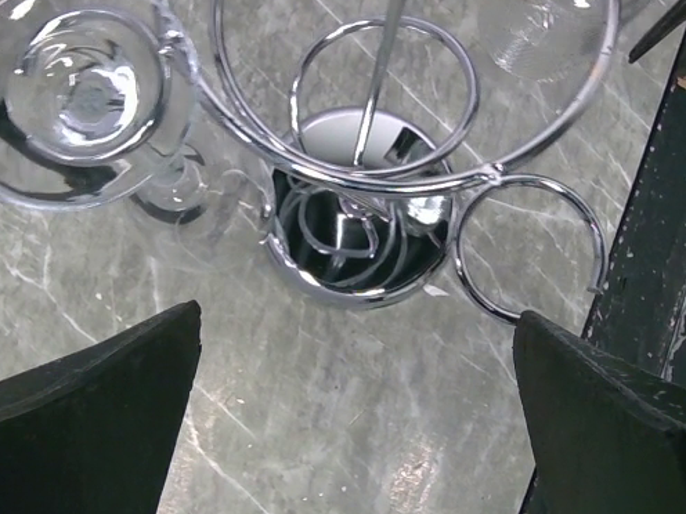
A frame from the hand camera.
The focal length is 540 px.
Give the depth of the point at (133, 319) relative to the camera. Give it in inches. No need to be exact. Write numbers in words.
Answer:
fifteen inches
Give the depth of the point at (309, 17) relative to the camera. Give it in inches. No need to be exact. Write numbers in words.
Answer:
seventeen inches
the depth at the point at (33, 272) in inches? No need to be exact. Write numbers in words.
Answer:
fifteen inches
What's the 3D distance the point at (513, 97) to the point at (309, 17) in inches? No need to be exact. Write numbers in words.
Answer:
seven inches
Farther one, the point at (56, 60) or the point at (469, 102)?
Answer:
the point at (469, 102)
